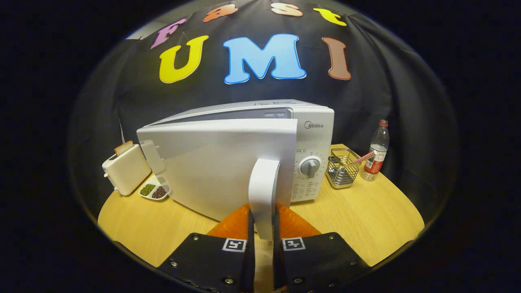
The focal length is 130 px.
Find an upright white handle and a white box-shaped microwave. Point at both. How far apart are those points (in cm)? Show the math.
Upright white handle: at (263, 191), depth ≈ 10.4 cm
White box-shaped microwave: at (314, 134), depth ≈ 20.2 cm
Offset in the image plane ≈ 10.6 cm
Depth offset = 20.2 - 10.4 = 9.8 cm
Straight-line distance = √(offset in the image plane² + depth offset²) = √(10.6² + 9.8²) = 14.4 cm
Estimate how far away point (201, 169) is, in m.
0.152
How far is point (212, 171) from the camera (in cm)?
14.7
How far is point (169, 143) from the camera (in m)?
0.149
